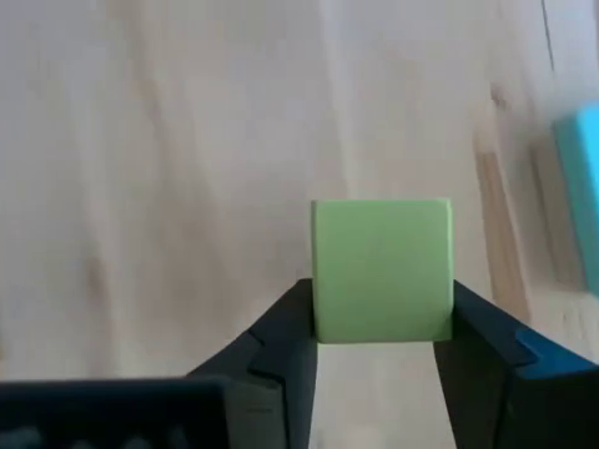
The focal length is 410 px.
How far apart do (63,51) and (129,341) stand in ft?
0.36

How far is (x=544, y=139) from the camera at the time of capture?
0.13m

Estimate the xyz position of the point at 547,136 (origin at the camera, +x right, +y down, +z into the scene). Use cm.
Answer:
(8.7, -3.1, 13.4)

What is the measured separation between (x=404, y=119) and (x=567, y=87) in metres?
0.06

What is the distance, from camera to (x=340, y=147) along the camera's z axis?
14.4 cm

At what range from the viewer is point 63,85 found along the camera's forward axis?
0.508 feet

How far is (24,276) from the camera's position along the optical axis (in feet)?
0.53

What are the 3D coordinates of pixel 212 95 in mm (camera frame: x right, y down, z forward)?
(-31, -46, 148)

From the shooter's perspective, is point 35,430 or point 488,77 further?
point 488,77

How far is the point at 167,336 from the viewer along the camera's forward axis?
0.16 m

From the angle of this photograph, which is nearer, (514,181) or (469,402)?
(469,402)

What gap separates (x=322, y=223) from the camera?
86 mm

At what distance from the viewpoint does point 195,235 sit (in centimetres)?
15.3

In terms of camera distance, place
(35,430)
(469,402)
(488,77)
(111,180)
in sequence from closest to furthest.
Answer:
(35,430), (469,402), (488,77), (111,180)

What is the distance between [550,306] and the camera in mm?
138

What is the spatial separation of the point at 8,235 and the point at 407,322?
155 mm

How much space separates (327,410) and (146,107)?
0.428ft
